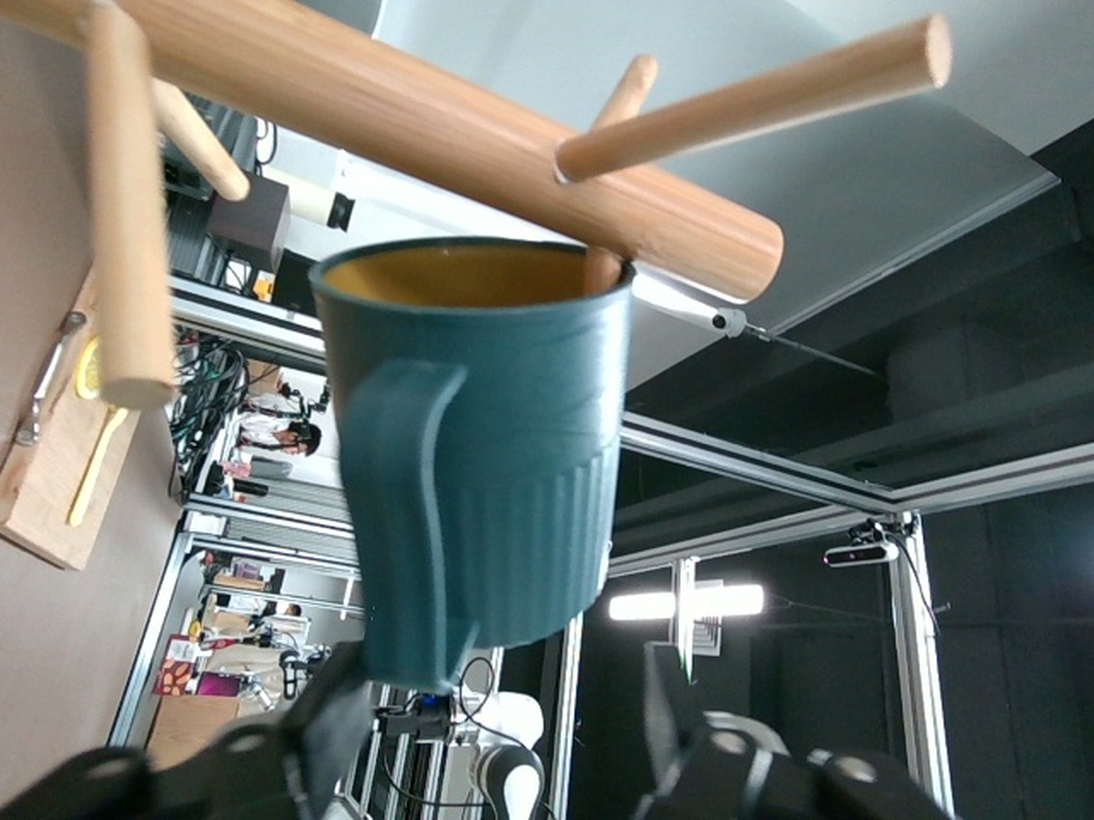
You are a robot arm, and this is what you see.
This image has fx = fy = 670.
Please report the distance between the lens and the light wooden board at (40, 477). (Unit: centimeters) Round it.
It's 54 cm away.
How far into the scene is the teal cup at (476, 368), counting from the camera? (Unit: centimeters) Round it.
Somewhere near 14 cm.
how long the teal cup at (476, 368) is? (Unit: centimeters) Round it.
It comes to about 11 cm.
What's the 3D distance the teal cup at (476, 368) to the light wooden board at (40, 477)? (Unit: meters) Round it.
approx 0.57 m
